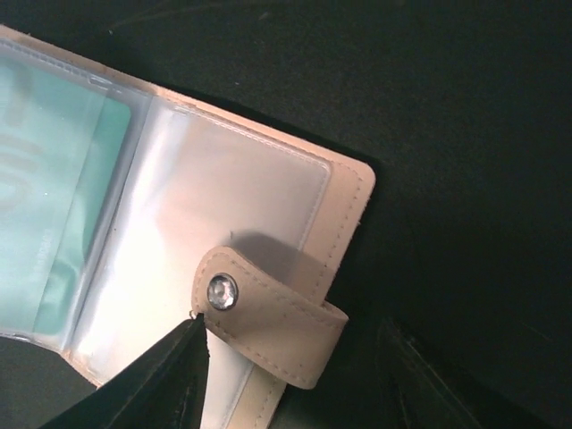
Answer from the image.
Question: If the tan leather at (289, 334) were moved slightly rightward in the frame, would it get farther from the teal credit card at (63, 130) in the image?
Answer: yes

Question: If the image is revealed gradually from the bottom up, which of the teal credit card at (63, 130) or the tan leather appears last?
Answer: the teal credit card

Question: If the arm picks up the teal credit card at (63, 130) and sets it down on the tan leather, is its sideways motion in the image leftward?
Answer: no

